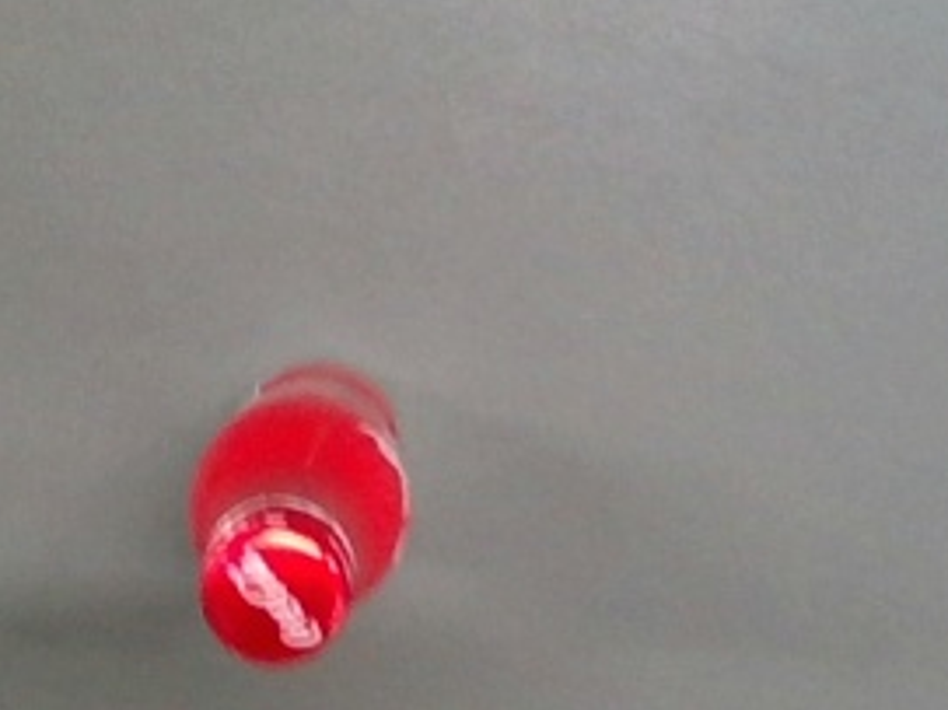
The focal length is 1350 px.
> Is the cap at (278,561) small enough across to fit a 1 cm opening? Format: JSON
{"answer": false}
